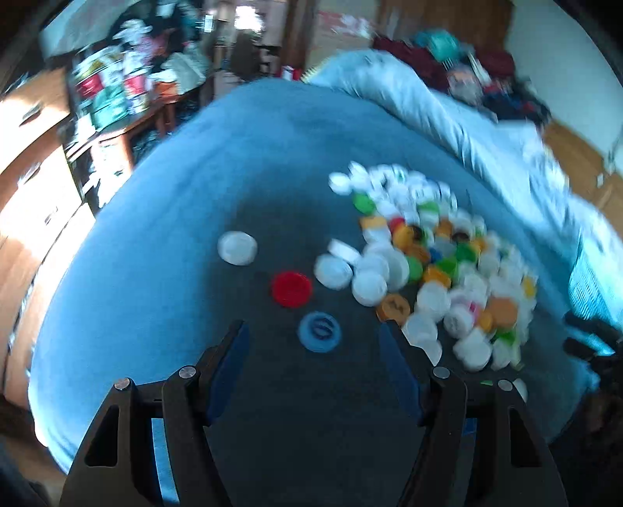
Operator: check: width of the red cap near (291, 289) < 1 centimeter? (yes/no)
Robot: no
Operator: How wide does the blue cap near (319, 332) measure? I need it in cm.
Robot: 3.4 centimeters
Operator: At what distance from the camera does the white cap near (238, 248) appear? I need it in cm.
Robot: 21.3 centimeters
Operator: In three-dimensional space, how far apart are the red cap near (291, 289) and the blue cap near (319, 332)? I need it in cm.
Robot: 4.2 centimeters
